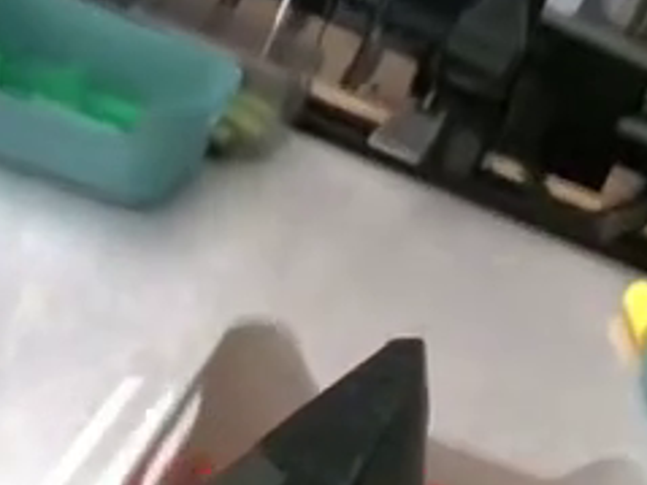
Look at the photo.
Depth check: is the spot at (x=269, y=107) in front of the spot at (x=158, y=264) from the camera's point of view? Answer: Nope.
The spot at (x=106, y=196) — depth? In metres, please. Answer: Roughly 0.608 m.
Less than 0.28 m from the camera: is that where the spot at (x=12, y=212) is? Answer: Nope.
Checking: how far is the spot at (x=393, y=367) from my camera right now? In metres, please. Answer: Roughly 0.095 m.
Estimate how far the spot at (x=393, y=367) lies from the spot at (x=158, y=264) in the physical scene. In metres, please. Answer: Roughly 0.478 m.
What distance separates the spot at (x=380, y=25) from the camera? In metres, please. Answer: Roughly 1.218 m.
What's the z-distance of the spot at (x=269, y=242) from the camera? In metres, please. Answer: Roughly 0.633 m.
